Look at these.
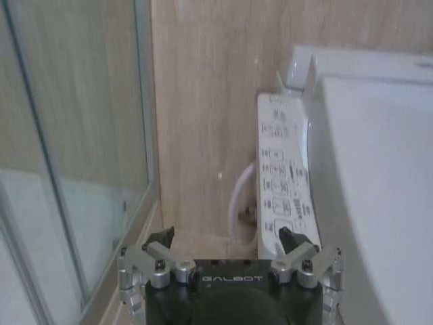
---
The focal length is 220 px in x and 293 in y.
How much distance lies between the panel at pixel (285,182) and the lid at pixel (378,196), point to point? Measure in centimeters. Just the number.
9.5

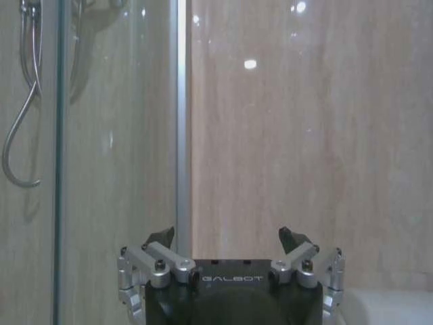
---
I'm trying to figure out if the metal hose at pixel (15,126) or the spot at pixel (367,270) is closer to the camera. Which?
spot at pixel (367,270)

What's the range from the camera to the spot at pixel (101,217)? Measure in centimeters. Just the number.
59.9

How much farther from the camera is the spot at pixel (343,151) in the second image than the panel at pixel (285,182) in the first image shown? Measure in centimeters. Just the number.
25.9

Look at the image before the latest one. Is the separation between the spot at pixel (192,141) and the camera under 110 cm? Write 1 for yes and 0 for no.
1

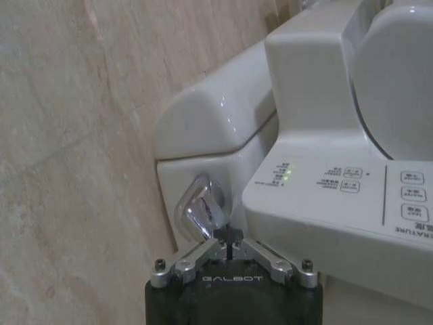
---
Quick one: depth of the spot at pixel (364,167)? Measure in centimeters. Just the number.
17.8

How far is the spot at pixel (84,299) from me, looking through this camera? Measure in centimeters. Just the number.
23.1

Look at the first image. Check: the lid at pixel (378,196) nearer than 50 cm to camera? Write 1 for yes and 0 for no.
1

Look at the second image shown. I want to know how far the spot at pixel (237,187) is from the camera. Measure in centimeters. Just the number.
57.9

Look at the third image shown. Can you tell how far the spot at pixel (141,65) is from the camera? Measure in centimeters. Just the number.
31.3

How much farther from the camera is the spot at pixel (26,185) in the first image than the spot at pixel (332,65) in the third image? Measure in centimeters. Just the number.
14.7

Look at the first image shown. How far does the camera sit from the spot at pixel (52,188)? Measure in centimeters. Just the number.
38.4

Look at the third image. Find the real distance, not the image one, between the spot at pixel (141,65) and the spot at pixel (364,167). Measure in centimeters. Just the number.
28.8

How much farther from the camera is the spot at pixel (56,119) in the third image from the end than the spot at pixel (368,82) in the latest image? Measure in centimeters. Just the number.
19.7

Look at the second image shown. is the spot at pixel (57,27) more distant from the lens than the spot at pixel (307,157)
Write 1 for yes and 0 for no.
0

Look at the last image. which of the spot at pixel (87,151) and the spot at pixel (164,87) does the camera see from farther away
spot at pixel (164,87)

